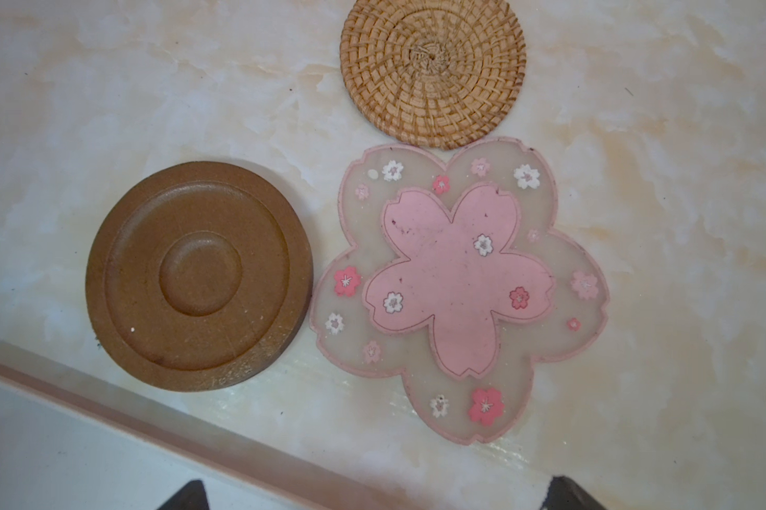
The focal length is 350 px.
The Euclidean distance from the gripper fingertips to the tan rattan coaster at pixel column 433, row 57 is 9 inches.
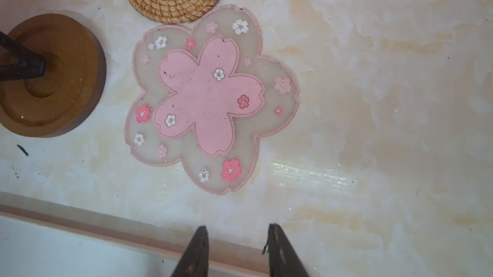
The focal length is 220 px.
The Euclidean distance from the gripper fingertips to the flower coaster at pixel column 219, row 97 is 5 inches.
